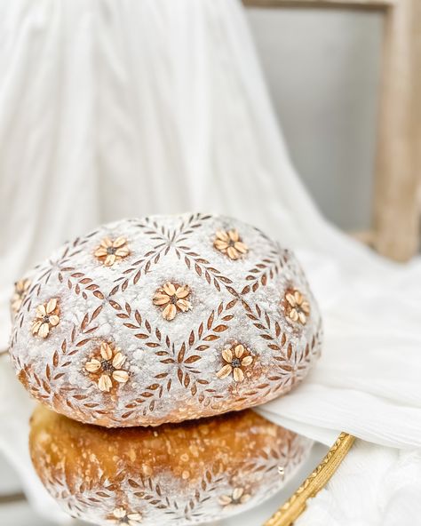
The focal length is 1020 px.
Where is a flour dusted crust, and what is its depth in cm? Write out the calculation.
Location: (165, 322)
Endpoints: (11, 338), (314, 306)
Size in the image = √((314 - 11)² + (338 - 306)²) = 305 px
True size ≈ 22.5 cm
Distance from the camera = focal length · true size / size in the image = 1020 · 22.5 / 305 = 75.2 cm
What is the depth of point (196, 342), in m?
0.740
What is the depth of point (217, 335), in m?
0.745
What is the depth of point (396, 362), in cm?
86.4
